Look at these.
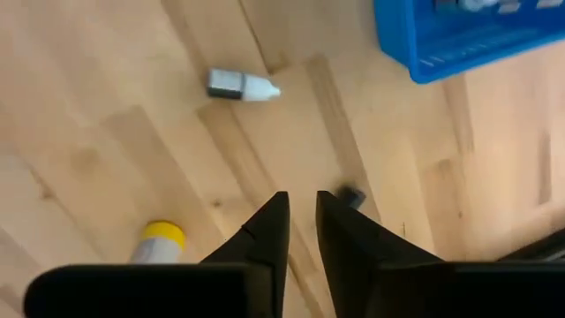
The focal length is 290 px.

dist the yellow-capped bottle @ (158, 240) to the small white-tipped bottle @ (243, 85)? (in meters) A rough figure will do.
That's roughly 0.12 meters.
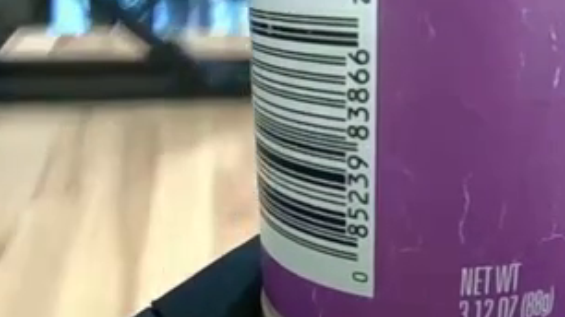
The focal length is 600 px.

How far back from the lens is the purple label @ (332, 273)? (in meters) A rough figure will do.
0.07 meters.
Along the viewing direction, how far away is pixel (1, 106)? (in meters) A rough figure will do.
Depth: 0.60 meters.
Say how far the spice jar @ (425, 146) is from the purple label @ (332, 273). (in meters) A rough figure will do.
They're about 0.02 meters apart.
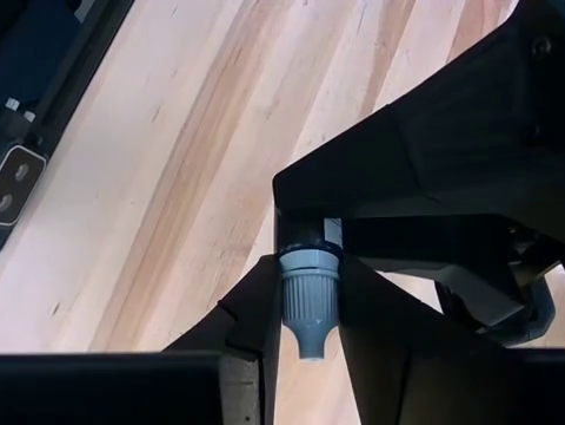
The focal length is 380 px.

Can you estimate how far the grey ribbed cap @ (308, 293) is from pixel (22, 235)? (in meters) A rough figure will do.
They're about 0.21 meters apart.
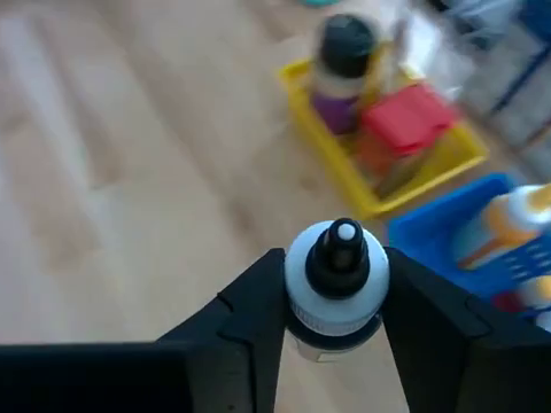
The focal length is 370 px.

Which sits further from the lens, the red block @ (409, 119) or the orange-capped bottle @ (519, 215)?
The red block is the more distant one.
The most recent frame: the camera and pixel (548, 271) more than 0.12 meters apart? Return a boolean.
True
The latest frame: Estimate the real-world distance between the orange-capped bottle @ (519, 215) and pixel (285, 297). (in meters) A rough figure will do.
About 0.20 meters.
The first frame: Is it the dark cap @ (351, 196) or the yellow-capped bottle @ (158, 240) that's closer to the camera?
The closer one is the yellow-capped bottle.
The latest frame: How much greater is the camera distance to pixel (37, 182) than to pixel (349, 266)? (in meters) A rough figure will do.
0.24 meters farther.
